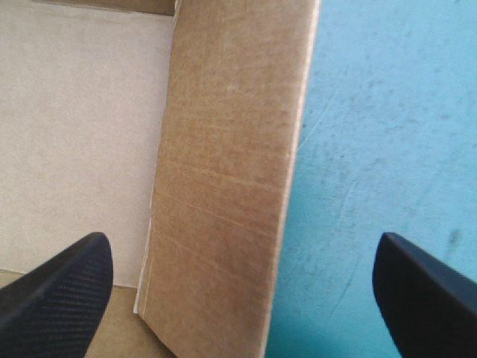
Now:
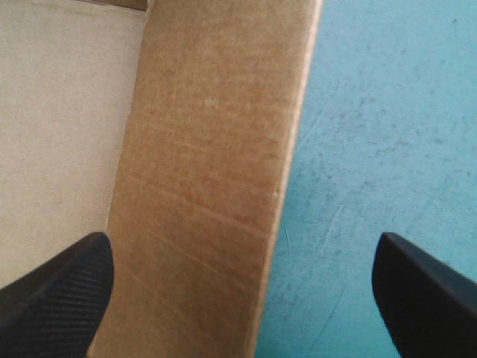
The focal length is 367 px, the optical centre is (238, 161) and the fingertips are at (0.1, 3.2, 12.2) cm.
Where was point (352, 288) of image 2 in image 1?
[368, 257]
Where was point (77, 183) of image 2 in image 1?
[116, 174]
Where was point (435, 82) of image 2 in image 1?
[440, 61]
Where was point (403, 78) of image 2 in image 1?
[409, 59]
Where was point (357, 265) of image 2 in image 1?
[371, 237]
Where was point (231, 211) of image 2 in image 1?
[252, 175]
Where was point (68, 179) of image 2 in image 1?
[108, 171]
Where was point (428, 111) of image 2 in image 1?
[433, 89]
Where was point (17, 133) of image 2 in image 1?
[61, 133]
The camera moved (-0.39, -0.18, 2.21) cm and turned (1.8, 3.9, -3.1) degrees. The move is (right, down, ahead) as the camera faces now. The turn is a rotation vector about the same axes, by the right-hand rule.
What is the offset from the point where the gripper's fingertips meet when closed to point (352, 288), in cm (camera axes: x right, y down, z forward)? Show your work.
Same point in image 1: (368, 257)
Lens distortion: small, but the point shifts too little to triangulate reliably
Depth ≈ 22.1 cm
Right of the camera ≈ 6.8 cm
Down from the camera ≈ 7.5 cm
Offset = (right, down, depth) - fingertips = (6.8, 7.5, 22.1) - (0.1, 3.2, 12.2) = (6.7, 4.3, 9.9) cm
Between the fingers? no
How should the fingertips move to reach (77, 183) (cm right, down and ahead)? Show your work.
Same point in image 1: (116, 174)
Lens distortion: small, but the point shifts too little to triangulate reliably
Depth ≈ 21.7 cm
Right of the camera = (x - centre x) × depth / focal length = (77 - 238) × 21.7 / 367 = -9.5 cm
Down from the camera = (y - centre y) × depth / focal length = (183 - 161) × 21.7 / 367 = 1.3 cm
Offset = (right, down, depth) - fingertips = (-9.5, 1.3, 21.7) - (0.1, 3.2, 12.2) = (-9.6, -1.9, 9.5) cm
Between the fingers? no
